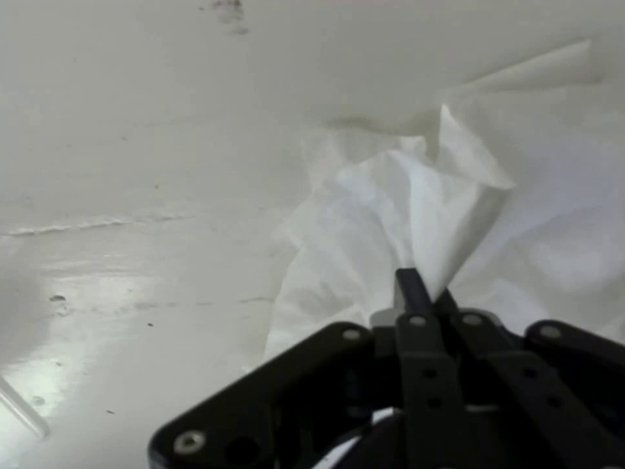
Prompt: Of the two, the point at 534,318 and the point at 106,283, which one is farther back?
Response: point at 106,283

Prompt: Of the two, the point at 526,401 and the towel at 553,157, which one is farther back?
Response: towel at 553,157

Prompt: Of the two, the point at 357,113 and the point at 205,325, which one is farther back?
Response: point at 205,325

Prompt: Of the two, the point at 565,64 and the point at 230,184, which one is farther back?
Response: point at 230,184

